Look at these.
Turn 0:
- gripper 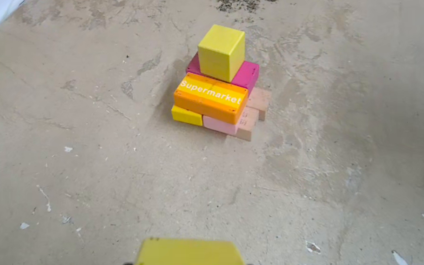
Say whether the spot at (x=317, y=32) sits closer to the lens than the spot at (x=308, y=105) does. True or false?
false
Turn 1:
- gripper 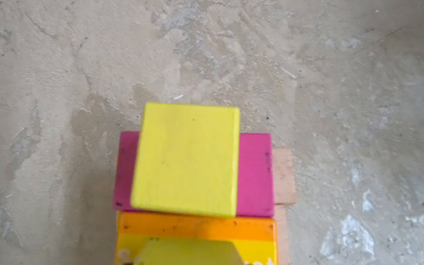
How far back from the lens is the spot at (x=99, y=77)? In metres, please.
0.179
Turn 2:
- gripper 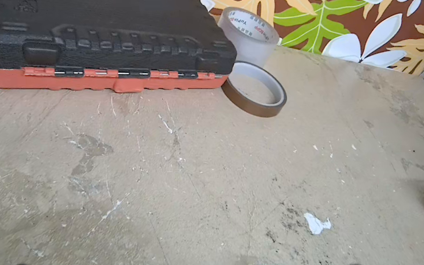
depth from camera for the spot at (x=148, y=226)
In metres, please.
0.247
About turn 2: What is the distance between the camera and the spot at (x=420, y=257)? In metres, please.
0.352
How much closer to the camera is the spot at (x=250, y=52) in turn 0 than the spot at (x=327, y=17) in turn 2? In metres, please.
0.260
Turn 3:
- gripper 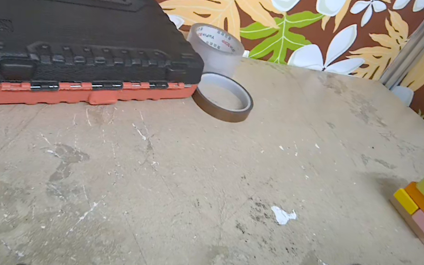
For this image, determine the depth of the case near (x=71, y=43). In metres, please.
0.308
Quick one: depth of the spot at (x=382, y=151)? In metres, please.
0.544
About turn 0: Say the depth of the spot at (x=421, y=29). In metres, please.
0.359
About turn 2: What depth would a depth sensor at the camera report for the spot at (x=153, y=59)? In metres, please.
0.311
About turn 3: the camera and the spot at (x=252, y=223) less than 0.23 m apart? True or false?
false
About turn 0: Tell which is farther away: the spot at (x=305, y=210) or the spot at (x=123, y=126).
spot at (x=123, y=126)
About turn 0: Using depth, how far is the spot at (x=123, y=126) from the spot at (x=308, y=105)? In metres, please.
0.180
